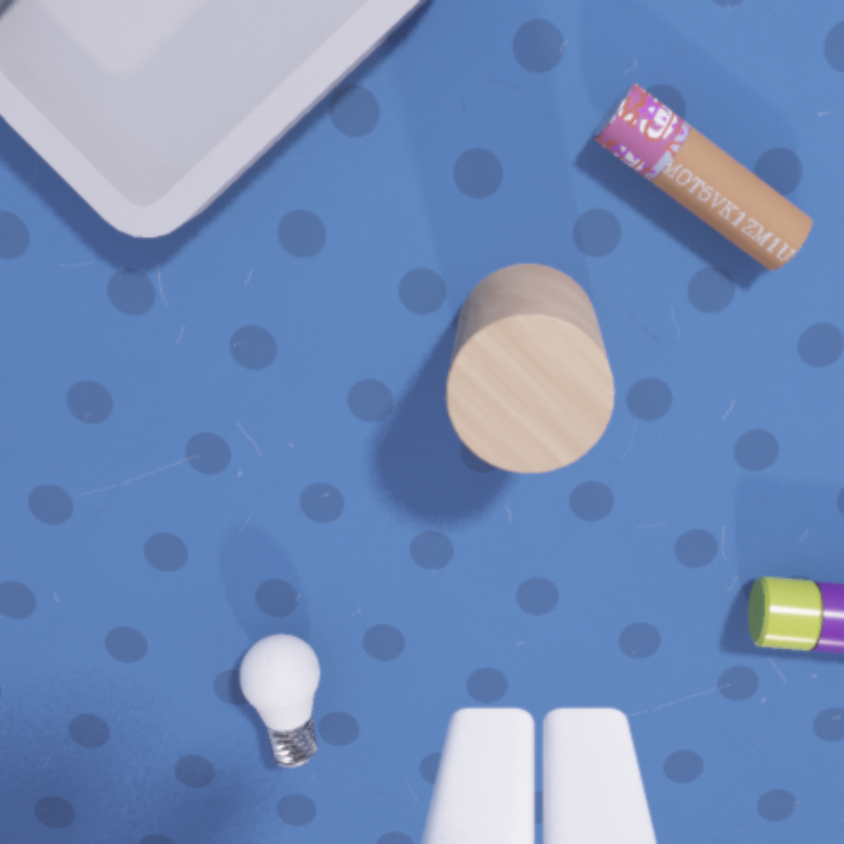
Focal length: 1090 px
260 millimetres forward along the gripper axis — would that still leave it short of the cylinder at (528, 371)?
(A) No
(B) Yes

(A)

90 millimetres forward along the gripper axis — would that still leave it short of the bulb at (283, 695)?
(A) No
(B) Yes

(B)

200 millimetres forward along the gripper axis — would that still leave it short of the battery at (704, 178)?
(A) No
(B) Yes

(A)

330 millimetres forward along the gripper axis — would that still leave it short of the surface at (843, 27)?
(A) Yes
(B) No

(B)

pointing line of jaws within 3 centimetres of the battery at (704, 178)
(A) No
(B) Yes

(A)

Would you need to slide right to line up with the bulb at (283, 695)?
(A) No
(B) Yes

(A)

